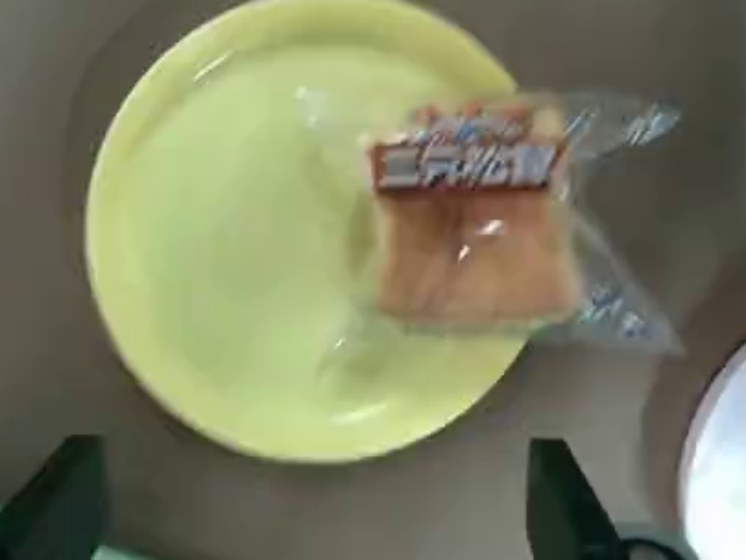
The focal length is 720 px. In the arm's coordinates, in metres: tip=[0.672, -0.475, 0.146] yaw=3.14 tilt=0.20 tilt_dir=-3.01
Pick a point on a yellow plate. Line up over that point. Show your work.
Yellow plate: at (228, 246)
Going straight down, the gripper lands at: (278, 304)
Gap right in the picture ≈ -0.020 m
Gap up in the picture ≈ 0.024 m
Picture right, in the arm's axes = (cos(yaw), sin(yaw)) = (cos(3.14), sin(3.14)) = (-1.000, 0.002)
Picture up, in the arm's axes = (-sin(yaw), cos(yaw)) = (-0.002, -1.000)
Move = gap right * picture right + gap up * picture up = -0.020 * (-1.000, 0.002) + 0.024 * (-0.002, -1.000) = (0.020, -0.024) m
Target = tip + move = (0.672, -0.475) + (0.020, -0.024) = (0.692, -0.499) m
Distance to move = sqrt(0.020^2 + (-0.024)^2) = 0.031 m
Already lined up (within 0.02 m)? 0.031 >= 0.02, so no
